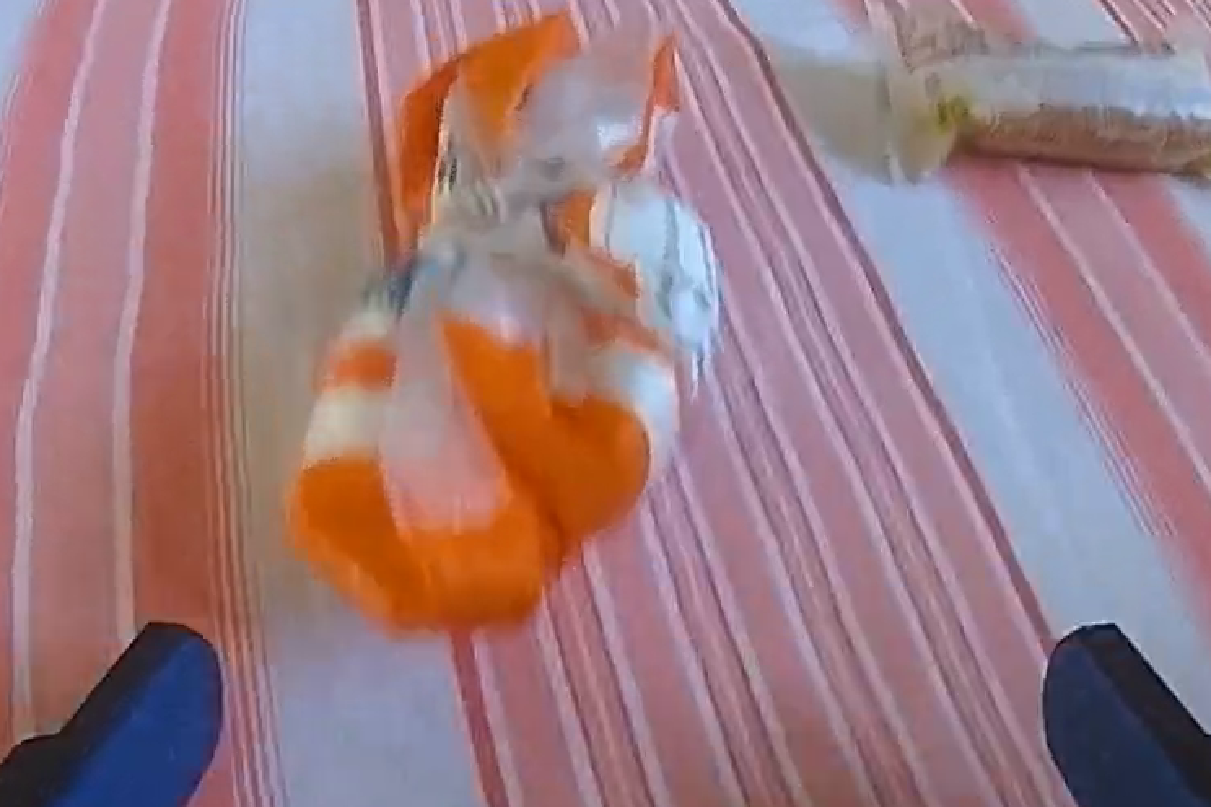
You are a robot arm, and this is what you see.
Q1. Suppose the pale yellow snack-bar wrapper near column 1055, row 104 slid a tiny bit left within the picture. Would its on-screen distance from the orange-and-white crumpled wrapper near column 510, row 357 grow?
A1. No.

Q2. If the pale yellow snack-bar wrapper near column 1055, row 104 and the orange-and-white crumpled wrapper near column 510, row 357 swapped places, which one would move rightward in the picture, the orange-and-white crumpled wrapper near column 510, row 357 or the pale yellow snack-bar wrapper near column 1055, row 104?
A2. The orange-and-white crumpled wrapper.

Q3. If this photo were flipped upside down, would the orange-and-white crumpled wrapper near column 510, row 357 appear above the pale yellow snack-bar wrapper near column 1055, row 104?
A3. Yes.

